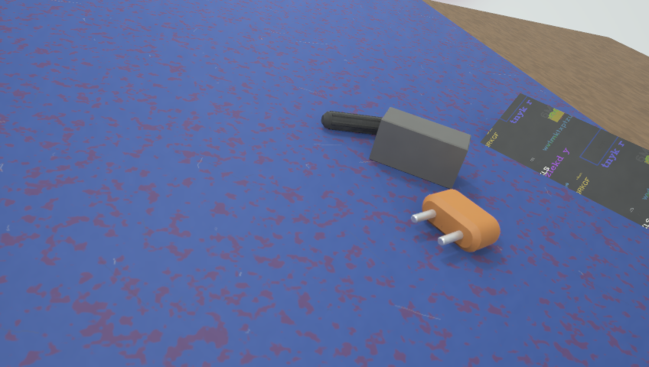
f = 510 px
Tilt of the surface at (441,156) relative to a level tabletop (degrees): 90 degrees
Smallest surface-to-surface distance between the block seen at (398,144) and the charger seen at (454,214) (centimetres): 2.7cm
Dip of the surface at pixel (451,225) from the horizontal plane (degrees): 90 degrees
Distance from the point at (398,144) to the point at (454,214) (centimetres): 6.9cm
